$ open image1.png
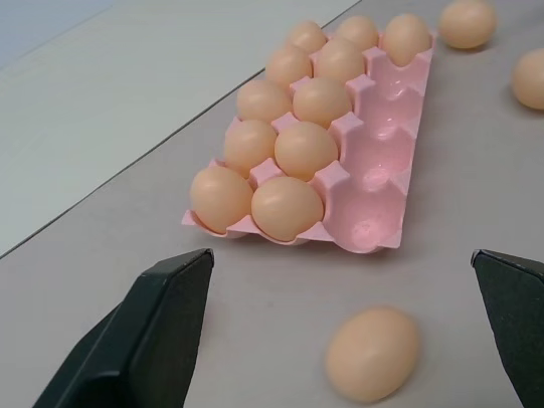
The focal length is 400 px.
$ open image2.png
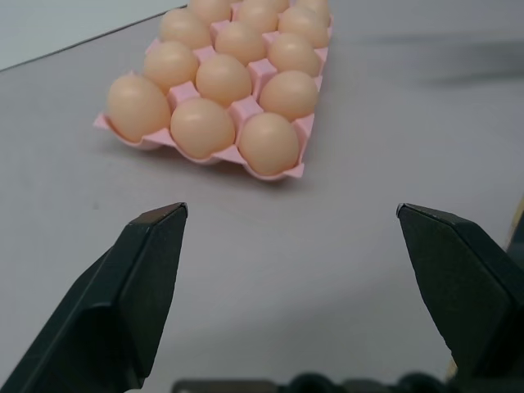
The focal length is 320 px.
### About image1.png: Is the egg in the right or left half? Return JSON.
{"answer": "right"}

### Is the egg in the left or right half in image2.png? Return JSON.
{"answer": "left"}

